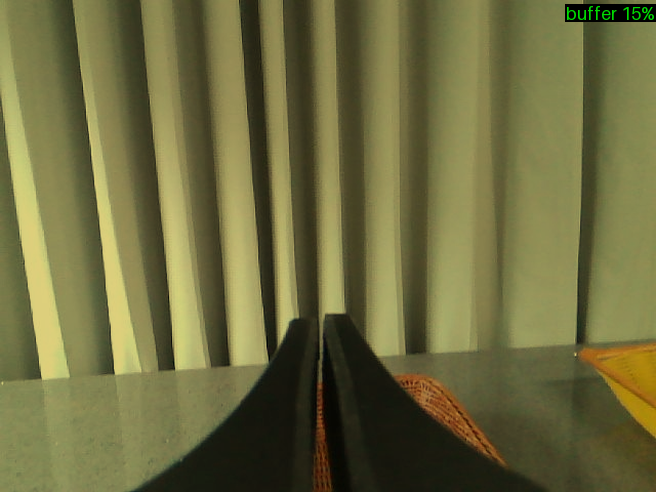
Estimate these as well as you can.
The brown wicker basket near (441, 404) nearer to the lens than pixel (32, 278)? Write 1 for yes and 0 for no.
1
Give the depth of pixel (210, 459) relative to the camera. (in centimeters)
6.4 cm
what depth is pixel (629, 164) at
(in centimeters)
75.9 cm
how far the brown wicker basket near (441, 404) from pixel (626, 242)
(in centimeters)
43.1 cm
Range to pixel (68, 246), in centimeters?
76.5 cm
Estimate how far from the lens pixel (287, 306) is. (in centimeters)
80.9 cm
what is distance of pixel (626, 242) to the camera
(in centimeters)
78.6 cm
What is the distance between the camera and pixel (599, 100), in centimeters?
75.3 cm
